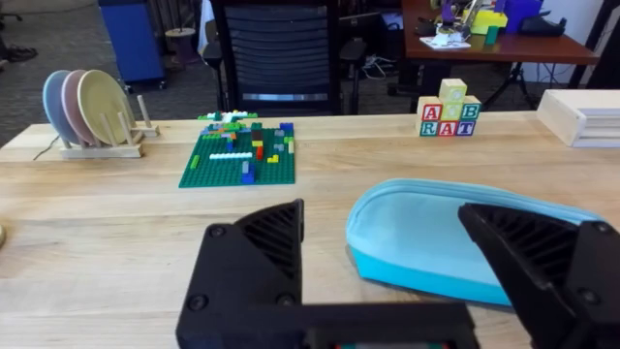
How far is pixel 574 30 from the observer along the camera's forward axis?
7.861ft

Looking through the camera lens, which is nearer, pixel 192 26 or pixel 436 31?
pixel 436 31

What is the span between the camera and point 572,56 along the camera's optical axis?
1282 millimetres

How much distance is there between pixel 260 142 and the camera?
0.543 meters

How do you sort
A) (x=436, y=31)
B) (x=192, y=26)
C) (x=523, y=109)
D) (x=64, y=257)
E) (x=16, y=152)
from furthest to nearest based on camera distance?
1. (x=192, y=26)
2. (x=523, y=109)
3. (x=436, y=31)
4. (x=16, y=152)
5. (x=64, y=257)

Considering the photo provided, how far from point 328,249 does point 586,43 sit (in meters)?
2.806

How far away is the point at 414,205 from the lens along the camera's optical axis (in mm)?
325

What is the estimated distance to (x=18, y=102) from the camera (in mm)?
2638

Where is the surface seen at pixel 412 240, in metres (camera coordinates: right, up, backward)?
(0.098, -0.058, -0.330)

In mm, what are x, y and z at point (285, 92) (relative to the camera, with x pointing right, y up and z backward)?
(-89, 350, -1438)

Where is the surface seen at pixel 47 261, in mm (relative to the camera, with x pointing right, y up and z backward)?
(-284, -90, -387)

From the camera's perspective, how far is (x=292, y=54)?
132.4 centimetres

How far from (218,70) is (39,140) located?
0.996 metres

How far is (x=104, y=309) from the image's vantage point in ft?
1.105

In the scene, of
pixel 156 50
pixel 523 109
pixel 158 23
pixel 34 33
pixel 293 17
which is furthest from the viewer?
pixel 34 33

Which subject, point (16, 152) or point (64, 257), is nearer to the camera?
point (64, 257)

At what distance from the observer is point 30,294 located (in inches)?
13.87

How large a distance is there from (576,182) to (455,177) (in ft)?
0.531

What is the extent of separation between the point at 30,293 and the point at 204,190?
8.39 inches

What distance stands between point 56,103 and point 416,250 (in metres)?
0.510

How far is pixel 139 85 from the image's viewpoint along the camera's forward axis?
9.171ft

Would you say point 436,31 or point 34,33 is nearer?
point 436,31

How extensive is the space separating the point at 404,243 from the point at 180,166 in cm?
35.7
